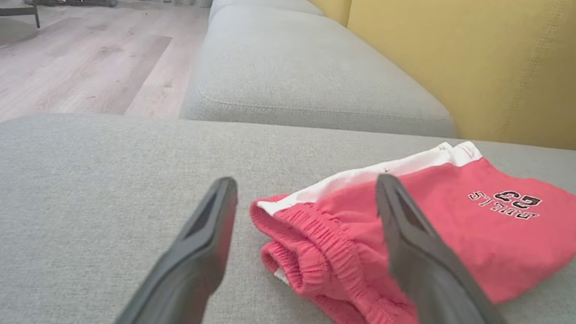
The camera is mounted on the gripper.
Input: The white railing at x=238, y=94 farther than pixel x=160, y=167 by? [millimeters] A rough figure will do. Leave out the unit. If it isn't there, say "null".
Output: null
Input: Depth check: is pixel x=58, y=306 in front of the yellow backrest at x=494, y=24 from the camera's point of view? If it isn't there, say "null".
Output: Yes.
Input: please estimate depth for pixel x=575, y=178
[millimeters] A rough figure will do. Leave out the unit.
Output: 440
